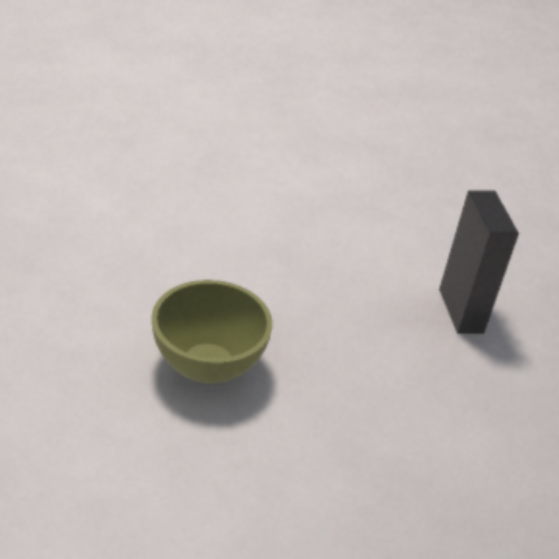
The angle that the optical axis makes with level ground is 40 degrees.
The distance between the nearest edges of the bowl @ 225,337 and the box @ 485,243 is 6 in.
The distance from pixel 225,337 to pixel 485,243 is 8 in.
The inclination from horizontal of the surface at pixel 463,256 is 90 degrees.
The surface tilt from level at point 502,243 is 90 degrees.
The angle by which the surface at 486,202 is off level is 1 degree.
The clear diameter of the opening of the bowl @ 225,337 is 3 in.
